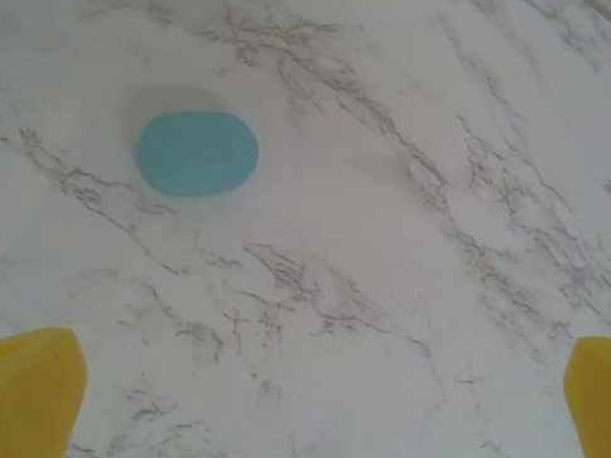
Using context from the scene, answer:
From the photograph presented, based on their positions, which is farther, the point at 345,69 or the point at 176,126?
the point at 345,69

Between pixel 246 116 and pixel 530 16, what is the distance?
27.8 centimetres

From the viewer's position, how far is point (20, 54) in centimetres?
24.1

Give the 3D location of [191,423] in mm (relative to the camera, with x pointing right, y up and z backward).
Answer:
(-56, -95, -245)

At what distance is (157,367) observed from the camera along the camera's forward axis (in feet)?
0.796

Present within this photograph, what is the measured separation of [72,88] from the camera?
0.248 meters

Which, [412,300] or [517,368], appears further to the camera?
[517,368]

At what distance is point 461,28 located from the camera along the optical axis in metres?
0.366

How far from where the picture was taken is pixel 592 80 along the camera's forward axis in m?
0.420

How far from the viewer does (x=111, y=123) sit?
0.828 ft

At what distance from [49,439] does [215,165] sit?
0.173 m

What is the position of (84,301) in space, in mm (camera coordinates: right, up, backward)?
(-104, -34, -234)

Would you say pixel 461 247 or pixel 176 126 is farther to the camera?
pixel 461 247

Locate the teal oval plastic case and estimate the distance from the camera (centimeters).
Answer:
(197, 153), 24.3 centimeters

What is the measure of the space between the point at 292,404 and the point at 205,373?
5.1 cm

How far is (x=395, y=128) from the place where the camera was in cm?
32.5

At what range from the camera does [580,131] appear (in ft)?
1.318

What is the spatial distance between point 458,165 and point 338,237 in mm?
112
